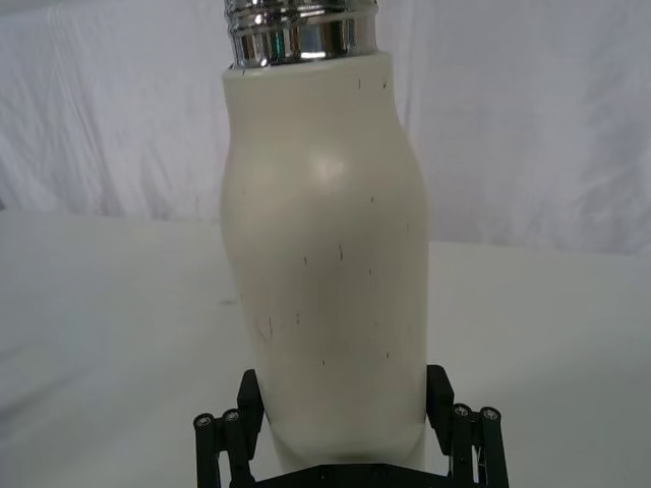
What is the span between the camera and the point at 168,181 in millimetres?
632

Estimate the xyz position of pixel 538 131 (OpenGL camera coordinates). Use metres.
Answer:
(0.221, 0.126, -0.421)

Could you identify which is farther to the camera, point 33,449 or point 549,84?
point 549,84

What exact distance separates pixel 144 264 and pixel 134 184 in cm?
22.5

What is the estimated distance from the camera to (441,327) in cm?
32.9

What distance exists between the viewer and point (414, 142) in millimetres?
469

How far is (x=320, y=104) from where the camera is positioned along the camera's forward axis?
99mm

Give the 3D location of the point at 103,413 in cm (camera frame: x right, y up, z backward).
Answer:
(-16.1, -11.6, -28.3)

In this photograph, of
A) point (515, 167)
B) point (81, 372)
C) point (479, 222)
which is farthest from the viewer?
point (479, 222)

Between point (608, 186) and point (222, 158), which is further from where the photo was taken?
point (222, 158)

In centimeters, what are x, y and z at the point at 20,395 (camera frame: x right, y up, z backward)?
(-23.9, -11.3, -30.6)

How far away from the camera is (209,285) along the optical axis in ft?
1.43

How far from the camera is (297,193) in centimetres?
10.4

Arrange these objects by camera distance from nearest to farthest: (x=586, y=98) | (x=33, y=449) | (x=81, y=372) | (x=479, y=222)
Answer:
(x=33, y=449)
(x=81, y=372)
(x=586, y=98)
(x=479, y=222)

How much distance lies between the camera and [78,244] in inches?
22.85

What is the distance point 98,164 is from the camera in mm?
669

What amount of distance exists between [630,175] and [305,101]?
0.45m

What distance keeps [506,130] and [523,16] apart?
10.7cm

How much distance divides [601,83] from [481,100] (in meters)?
0.11

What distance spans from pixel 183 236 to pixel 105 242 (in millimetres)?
117

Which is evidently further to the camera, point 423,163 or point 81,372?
point 423,163

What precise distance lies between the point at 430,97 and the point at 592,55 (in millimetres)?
153

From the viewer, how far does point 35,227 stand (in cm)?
67.0
